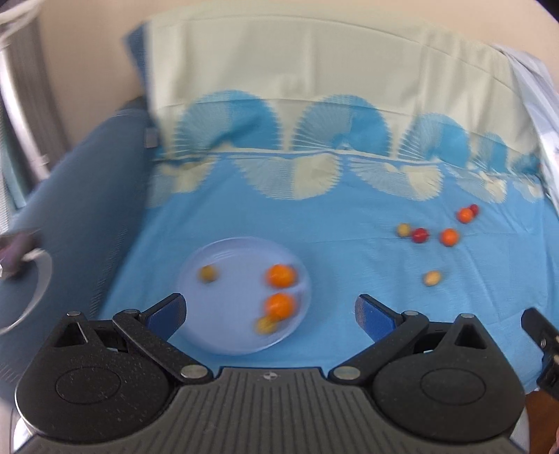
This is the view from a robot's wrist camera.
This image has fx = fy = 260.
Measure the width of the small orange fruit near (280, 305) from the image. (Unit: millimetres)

Roughly 41 mm.

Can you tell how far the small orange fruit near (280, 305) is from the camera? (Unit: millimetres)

About 331 mm.

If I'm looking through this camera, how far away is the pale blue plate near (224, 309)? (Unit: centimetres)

Estimated at 34.7 cm.

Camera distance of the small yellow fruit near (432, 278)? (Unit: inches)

About 14.4 in.

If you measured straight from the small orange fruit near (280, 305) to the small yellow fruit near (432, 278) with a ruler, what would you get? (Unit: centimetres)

It comes to 25.6 cm.

